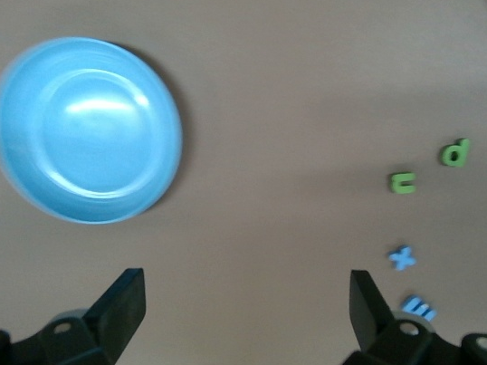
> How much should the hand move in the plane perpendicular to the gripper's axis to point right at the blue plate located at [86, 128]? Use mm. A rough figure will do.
The end effector points straight at the blue plate after shifting 194 millimetres to the left and 74 millimetres up.
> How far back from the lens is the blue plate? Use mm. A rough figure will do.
Looking through the camera, the blue plate is about 390 millimetres away.
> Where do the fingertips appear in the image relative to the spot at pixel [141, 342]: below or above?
The fingertips appear above the spot at pixel [141, 342] in the image.
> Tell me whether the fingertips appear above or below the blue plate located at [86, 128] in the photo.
In the photo, the fingertips are below the blue plate located at [86, 128].
